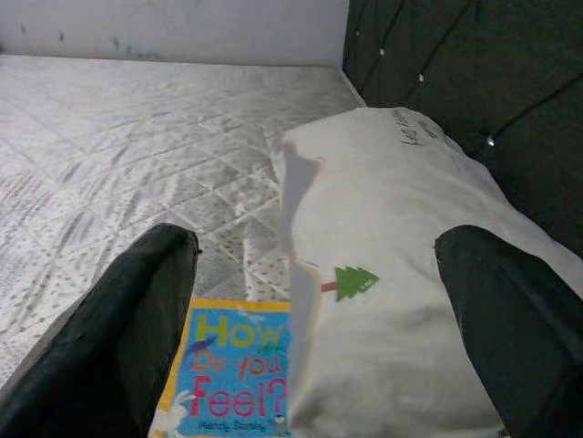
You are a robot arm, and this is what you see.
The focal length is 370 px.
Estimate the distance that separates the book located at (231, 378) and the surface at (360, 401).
roughly 6.4 in

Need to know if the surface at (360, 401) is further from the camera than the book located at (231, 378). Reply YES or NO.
NO

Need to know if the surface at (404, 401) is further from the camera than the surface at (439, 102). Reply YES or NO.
NO

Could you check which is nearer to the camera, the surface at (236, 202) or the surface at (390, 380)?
Closer: the surface at (390, 380)

